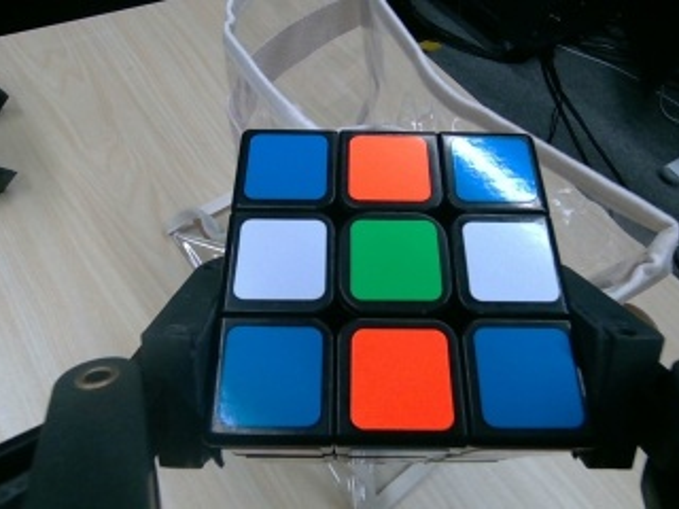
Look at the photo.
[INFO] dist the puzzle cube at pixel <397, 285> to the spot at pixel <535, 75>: 1.94 m
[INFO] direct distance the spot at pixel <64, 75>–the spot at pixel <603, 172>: 1.57 m
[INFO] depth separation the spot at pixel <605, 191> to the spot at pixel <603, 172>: 1.33 m
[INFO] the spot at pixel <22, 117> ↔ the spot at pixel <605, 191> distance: 0.44 m
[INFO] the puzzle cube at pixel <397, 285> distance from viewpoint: 0.08 m
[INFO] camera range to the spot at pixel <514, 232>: 0.08 m
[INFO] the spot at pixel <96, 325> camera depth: 0.31 m
